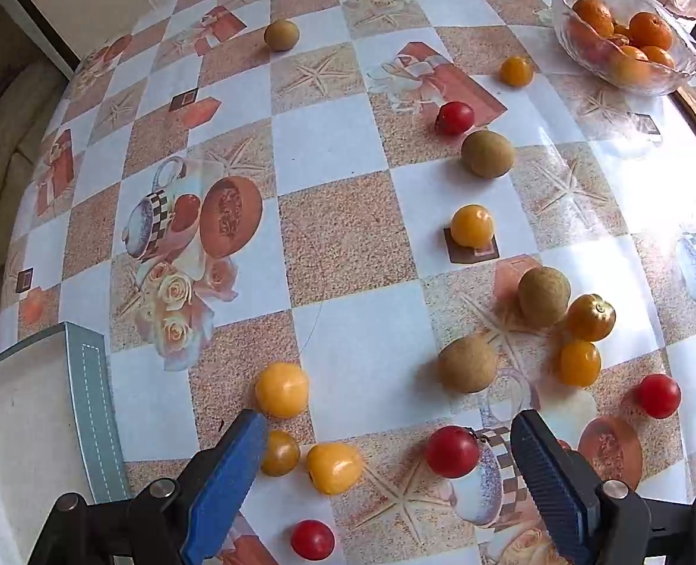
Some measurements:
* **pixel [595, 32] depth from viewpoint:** 156mm
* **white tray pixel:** [88, 384]
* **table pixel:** [325, 158]
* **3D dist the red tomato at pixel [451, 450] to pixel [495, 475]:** 34mm
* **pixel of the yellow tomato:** [332, 466]
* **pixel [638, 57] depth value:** 160mm
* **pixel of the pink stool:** Not in this picture
